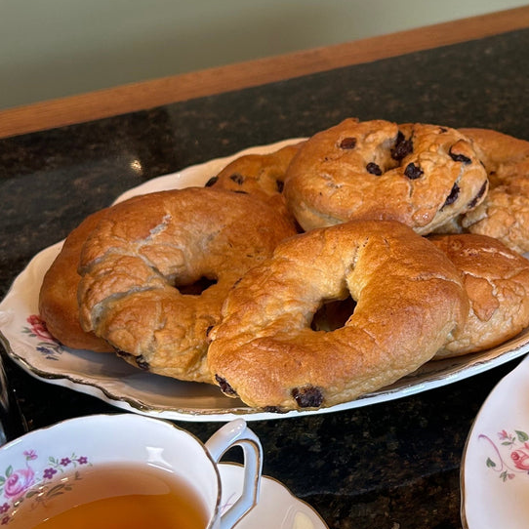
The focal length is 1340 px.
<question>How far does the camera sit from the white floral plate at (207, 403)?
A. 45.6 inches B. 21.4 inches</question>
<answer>B</answer>
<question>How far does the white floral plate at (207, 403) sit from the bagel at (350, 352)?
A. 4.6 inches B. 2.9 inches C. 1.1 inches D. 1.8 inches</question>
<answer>B</answer>
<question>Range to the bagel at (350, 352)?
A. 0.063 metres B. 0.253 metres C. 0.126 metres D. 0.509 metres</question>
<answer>D</answer>
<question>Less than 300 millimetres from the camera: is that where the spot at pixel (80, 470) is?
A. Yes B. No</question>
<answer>B</answer>
